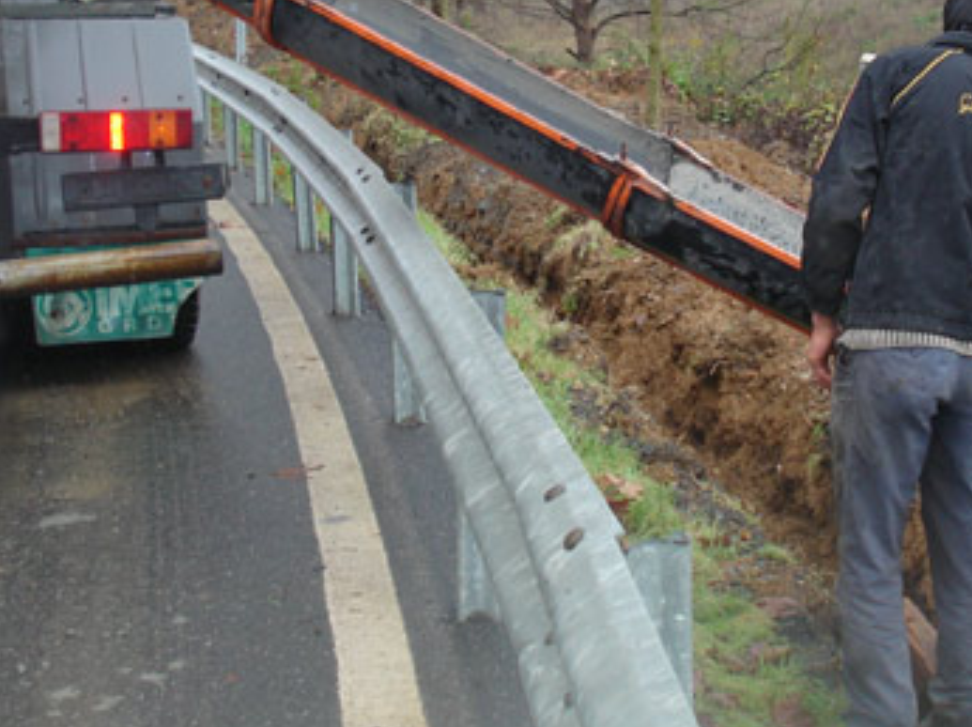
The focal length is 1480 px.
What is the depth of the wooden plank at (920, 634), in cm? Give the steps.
Endpoints: (914, 603), (924, 681)
Actual size ≈ 21.5 cm
Size in pixels = √((924 − 914)² + (681 − 603)²) = 79 px
Depth = focal length × actual size / size in pixels = 1480 × 21.5 / 79 = 402.8 cm
